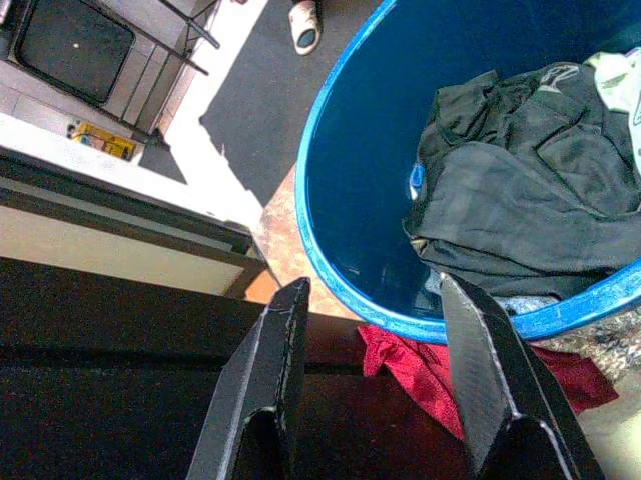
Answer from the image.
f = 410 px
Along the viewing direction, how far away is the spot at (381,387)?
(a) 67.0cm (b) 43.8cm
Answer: b
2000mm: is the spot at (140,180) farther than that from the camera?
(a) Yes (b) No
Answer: b
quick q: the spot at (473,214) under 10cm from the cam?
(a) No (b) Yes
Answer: a
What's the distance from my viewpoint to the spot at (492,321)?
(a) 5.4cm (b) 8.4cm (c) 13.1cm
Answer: b
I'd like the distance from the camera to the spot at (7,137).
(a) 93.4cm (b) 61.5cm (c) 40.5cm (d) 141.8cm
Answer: a
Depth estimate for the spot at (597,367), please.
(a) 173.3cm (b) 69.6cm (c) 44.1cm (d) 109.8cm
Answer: c
